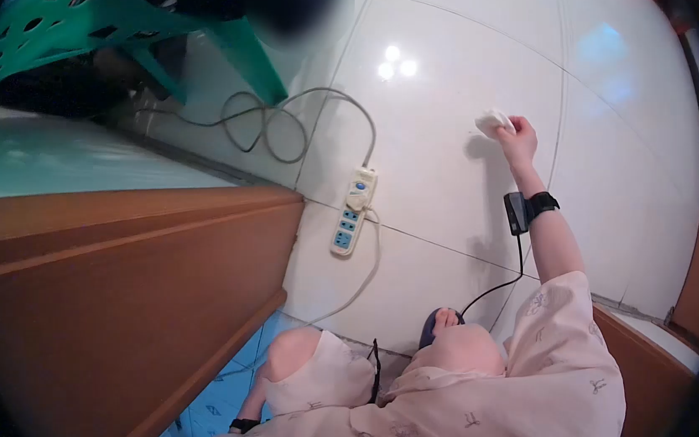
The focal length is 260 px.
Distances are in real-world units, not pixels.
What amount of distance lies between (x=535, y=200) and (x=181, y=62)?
0.953 m

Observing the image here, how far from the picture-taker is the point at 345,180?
55.6 cm

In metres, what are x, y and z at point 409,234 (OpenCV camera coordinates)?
(0.136, 0.036, 0.572)

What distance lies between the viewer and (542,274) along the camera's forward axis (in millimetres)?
316

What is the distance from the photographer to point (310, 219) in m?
0.582

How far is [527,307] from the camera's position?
0.903 ft

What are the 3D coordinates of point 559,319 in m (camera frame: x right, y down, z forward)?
(0.231, 0.115, 0.195)

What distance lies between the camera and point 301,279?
23.56 inches

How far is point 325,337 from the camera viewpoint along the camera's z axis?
0.973 feet

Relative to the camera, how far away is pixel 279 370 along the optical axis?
0.895ft

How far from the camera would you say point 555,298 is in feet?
0.784

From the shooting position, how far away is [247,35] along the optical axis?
356 millimetres

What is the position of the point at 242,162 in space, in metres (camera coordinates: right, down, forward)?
(-0.263, -0.137, 0.583)

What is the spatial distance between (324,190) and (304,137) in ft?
0.434

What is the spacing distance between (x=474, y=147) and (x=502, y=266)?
292 millimetres
